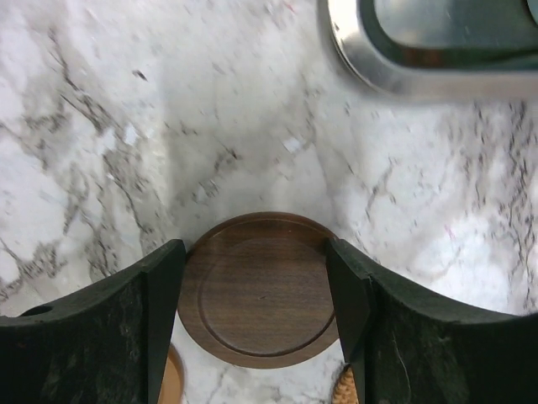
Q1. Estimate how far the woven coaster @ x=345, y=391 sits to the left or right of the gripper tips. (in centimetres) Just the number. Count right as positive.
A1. +5.0

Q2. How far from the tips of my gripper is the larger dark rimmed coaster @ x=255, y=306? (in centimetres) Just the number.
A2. 3.2

